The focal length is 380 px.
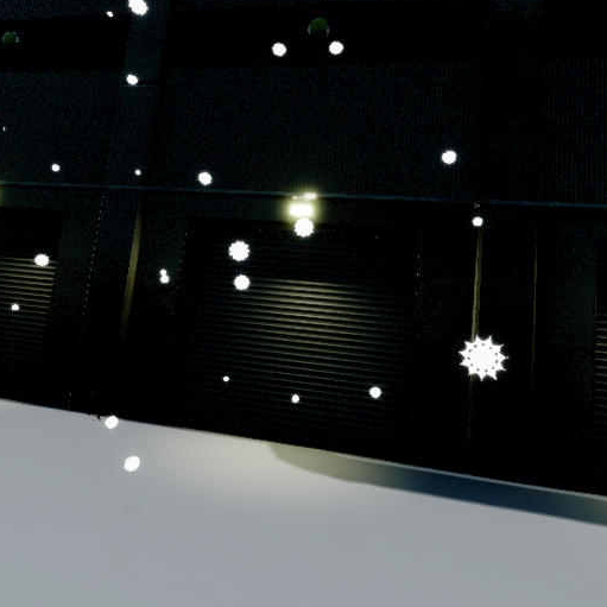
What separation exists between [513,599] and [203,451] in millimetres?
4606

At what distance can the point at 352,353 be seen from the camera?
25.7 ft

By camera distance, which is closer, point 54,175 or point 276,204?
point 276,204

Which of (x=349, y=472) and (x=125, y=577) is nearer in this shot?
(x=125, y=577)

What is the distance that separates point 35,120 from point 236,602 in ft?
35.7

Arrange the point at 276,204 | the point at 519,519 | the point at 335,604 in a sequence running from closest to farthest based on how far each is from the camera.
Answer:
the point at 335,604 → the point at 519,519 → the point at 276,204

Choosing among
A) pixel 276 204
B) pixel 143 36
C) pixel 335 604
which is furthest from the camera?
pixel 143 36

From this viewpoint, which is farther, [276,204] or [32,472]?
[276,204]

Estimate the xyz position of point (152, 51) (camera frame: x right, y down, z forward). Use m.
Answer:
(-3.50, -5.85, 8.35)

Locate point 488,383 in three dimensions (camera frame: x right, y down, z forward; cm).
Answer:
(326, 137, 688)

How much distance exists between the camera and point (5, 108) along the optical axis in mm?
9161

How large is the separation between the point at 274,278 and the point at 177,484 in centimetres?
426

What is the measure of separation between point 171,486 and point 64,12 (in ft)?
37.4

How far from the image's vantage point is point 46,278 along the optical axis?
905 cm

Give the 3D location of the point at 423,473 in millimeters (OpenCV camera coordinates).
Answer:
(2026, 2845, 6705)

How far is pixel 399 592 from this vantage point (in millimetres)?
3655

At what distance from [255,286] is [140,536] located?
5030 millimetres

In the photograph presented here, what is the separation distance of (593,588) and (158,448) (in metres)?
5.90

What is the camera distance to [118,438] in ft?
22.3

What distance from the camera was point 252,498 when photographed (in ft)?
16.9

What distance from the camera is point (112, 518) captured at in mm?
4333

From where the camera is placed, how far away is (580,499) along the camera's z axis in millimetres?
6290

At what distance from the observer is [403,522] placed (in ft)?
16.2
